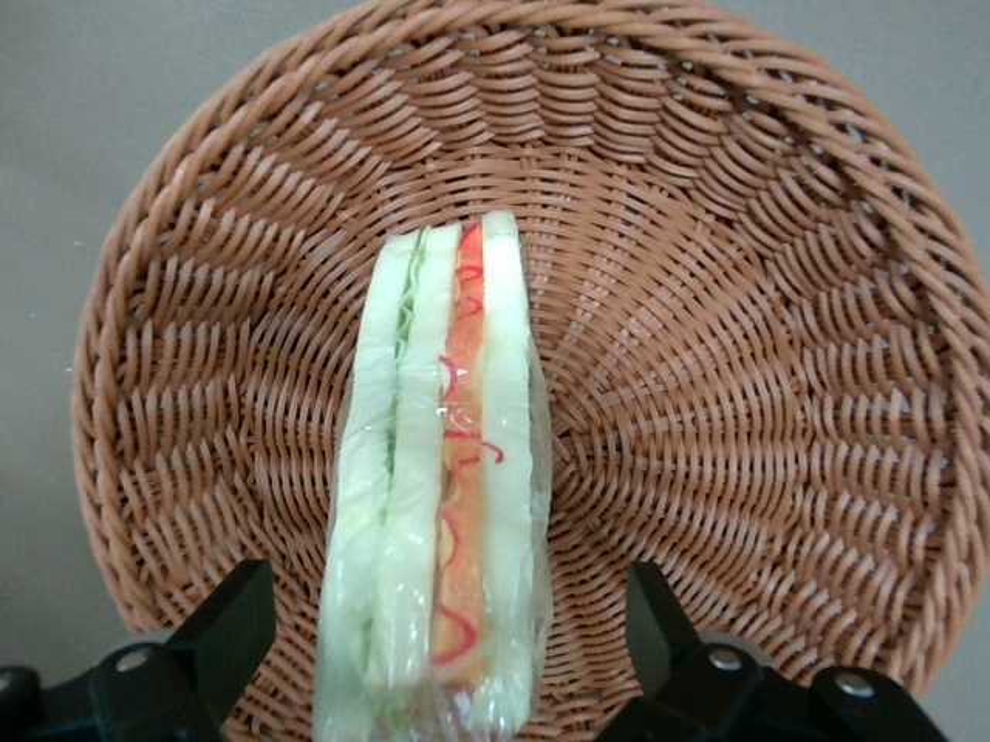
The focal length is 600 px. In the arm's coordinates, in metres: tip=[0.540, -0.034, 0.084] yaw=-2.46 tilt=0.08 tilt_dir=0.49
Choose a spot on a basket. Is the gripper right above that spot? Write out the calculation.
Basket: pixel (758, 297)
Going straight down, the gripper lands at: (454, 571)
Error right in the image ≈ 0.101 m
Error up in the image ≈ 0.072 m
Image right, in the arm's axes = (cos(yaw), sin(yaw)) = (cos(-2.46), sin(-2.46)) = (-0.777, -0.630)
Image up, in the arm's axes = (-sin(yaw), cos(yaw)) = (0.630, -0.777)
Move = error right · image right + error up · image up = 0.101 · (-0.777, -0.630) + 0.072 · (0.630, -0.777) = (-0.033, -0.120) m
Goal = tip + move = (0.540, -0.034) + (-0.033, -0.120) = (0.507, -0.154) m
Length of the move = √((-0.033)² + (-0.120)²) = 0.124 m
Lined up (within 0.02 m)? 0.124 ≥ 0.02, so no
